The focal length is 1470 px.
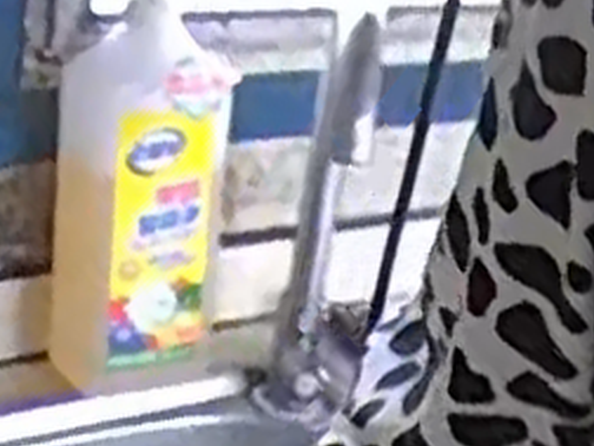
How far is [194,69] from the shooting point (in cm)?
91.7

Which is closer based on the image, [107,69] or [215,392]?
[107,69]

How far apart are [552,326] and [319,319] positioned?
0.661 metres

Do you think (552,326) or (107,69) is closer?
(552,326)

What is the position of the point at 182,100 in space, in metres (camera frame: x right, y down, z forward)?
(-0.071, -0.077, 0.915)

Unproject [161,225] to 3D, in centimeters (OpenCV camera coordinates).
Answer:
(-8.7, 0.2, 94.3)

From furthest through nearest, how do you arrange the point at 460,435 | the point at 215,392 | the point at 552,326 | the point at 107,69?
the point at 215,392
the point at 107,69
the point at 460,435
the point at 552,326

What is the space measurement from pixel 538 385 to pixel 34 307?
2.362 ft

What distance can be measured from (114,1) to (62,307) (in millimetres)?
218

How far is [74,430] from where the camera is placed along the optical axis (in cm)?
97.5

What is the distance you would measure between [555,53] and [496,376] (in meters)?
0.090

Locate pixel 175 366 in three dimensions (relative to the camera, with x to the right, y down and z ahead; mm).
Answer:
(-82, 98, 995)

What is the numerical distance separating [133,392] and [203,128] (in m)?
0.193

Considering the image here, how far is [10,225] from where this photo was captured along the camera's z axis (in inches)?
38.96

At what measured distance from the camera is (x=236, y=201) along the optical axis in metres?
1.092

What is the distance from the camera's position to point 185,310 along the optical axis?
3.213 ft

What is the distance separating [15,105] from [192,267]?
0.521 feet

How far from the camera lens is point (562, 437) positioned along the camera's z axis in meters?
0.350

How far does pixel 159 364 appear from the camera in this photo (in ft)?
3.226

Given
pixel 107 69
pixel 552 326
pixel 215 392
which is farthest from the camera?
pixel 215 392

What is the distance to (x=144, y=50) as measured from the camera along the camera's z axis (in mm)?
947

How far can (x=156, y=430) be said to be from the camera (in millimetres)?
1005
